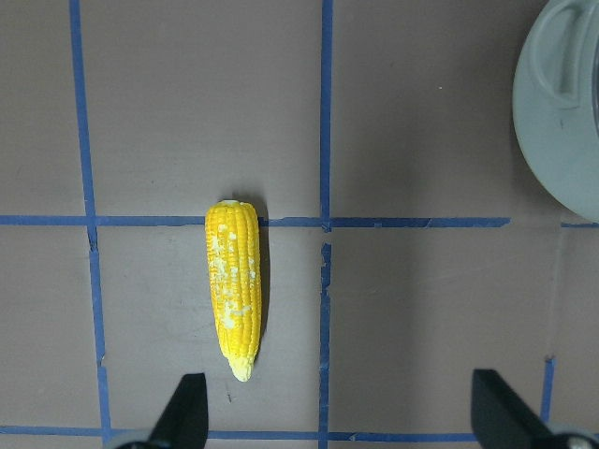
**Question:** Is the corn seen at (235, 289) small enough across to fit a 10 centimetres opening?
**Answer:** Yes

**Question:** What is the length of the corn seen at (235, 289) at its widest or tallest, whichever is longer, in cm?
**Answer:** Approximately 18.4 centimetres.

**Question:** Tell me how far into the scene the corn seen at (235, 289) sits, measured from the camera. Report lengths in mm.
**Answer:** 402 millimetres.

